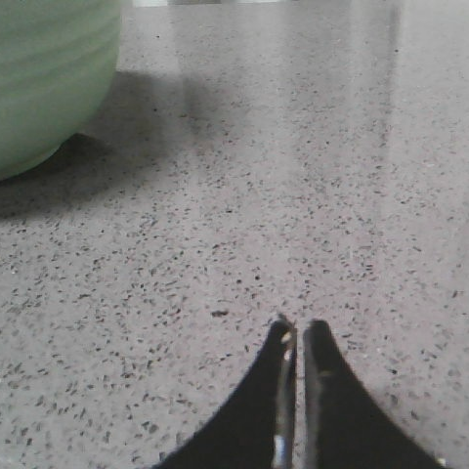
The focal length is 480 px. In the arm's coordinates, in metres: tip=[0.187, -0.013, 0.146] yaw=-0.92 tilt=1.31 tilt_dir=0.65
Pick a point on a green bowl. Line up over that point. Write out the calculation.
Green bowl: pixel (38, 79)
Spot straight below the gripper: (305, 438)
Error right in the image ≈ -0.105 m
Error up in the image ≈ 0.129 m
Image right, in the arm's axes = (cos(yaw), sin(yaw)) = (cos(-0.92), sin(-0.92)) = (0.606, -0.796)
Image up, in the arm's axes = (-sin(yaw), cos(yaw)) = (0.796, 0.606)
Move = error right × image right + error up × image up = -0.105 × (0.606, -0.796) + 0.129 × (0.796, 0.606) = (0.039, 0.162) m
New position = tip + move = (0.187, -0.013) + (0.039, 0.162) = (0.226, 0.149) m
Length of the move = √(0.039² + 0.162²) = 0.167 m
Lined up before the move (within 0.02 m)? 0.167 ≥ 0.02, so no
